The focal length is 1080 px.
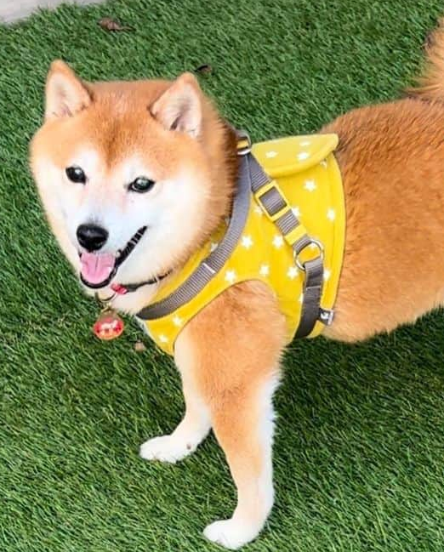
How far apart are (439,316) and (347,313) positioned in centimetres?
78

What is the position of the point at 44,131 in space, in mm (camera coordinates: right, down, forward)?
(-348, -282, 2155)

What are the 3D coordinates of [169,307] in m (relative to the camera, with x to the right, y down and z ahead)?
(-0.10, 0.06, 2.16)

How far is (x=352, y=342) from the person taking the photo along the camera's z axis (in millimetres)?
2844

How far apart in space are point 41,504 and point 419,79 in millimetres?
1308

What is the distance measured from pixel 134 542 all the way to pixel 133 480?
0.19 m

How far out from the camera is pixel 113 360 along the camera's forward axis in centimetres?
283

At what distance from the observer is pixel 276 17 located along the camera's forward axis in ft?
13.7

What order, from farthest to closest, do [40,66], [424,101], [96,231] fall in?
1. [40,66]
2. [424,101]
3. [96,231]

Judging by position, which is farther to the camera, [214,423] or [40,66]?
[40,66]

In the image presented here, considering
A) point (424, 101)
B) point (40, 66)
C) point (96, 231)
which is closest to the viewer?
point (96, 231)

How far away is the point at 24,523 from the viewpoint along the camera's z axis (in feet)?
7.85

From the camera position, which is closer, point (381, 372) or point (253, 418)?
point (253, 418)

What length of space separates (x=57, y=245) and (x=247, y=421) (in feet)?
3.76

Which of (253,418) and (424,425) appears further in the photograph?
(424,425)

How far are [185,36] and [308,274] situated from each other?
6.84 ft

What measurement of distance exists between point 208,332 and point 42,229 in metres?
1.19

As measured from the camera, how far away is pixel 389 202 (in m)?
2.23

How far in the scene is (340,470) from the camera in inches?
101

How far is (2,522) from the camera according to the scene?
239cm

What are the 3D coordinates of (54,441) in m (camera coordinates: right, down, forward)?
(-0.41, 0.40, 2.60)

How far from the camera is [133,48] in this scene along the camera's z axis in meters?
3.99

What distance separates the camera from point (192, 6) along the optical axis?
4.26 metres
